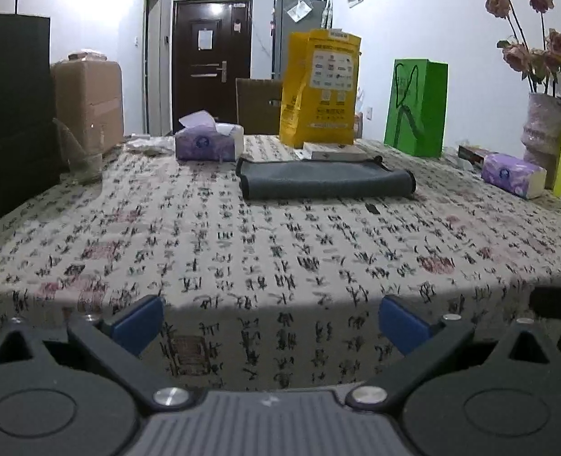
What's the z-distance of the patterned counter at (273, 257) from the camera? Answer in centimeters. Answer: That's 35.3 centimeters.
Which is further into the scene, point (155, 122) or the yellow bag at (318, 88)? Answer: Point (155, 122), it's more distant.
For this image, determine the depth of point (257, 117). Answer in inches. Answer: The camera is 58.2 inches from point (257, 117).
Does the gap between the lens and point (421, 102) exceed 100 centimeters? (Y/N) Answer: N
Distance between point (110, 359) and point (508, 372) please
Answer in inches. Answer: approx 3.6 inches
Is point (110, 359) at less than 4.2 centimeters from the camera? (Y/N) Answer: N
